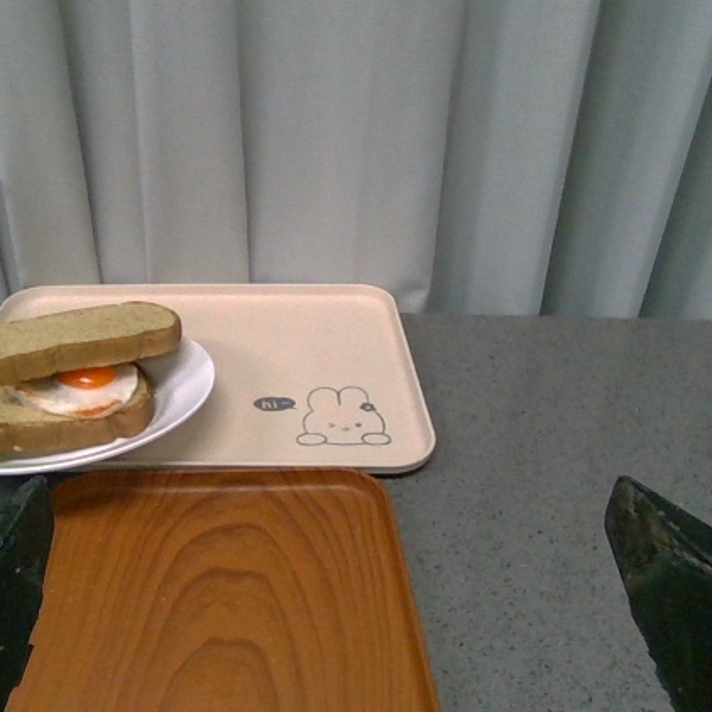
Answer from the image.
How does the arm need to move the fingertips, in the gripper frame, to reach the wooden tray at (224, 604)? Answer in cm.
2.9 left / 24.0 down / 17.2 forward
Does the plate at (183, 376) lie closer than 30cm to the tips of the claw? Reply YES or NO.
NO.
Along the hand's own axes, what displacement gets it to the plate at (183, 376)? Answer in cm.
7.0 left / 21.8 down / 36.8 forward
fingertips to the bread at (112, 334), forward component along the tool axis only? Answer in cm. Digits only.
33.2
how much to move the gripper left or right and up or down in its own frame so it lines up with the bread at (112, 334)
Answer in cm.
11.3 left / 16.0 down
